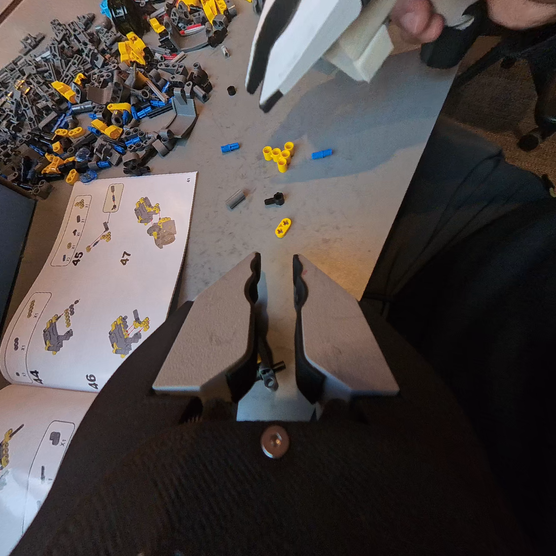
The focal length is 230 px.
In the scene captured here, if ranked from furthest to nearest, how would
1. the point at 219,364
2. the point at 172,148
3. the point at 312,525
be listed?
the point at 172,148 → the point at 219,364 → the point at 312,525

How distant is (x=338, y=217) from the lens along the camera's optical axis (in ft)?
0.577

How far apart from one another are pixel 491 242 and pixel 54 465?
317 mm

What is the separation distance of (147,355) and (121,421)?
1.9 centimetres

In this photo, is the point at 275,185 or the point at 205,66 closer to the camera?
the point at 275,185

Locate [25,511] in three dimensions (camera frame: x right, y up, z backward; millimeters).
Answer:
(-153, -141, -141)

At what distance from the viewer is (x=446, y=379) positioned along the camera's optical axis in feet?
0.452

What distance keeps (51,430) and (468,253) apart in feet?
1.022

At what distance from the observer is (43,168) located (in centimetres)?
23.2

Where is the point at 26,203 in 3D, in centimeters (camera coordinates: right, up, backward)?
(-23.5, 7.0, -21.8)

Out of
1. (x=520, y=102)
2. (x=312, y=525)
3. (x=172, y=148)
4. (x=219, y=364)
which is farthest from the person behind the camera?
(x=520, y=102)

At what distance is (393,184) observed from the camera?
176 millimetres

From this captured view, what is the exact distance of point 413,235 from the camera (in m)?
0.247

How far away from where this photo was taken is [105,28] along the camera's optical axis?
0.913 ft

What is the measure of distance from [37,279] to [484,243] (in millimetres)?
350

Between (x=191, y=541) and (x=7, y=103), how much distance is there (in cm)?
42.5

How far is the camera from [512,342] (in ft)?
0.387

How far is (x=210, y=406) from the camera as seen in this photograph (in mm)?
60

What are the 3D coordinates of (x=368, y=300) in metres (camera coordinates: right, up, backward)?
(0.097, -0.024, -0.251)

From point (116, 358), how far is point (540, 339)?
0.786ft

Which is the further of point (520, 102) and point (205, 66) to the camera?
point (520, 102)

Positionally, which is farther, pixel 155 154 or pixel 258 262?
pixel 155 154

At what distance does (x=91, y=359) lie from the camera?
163mm
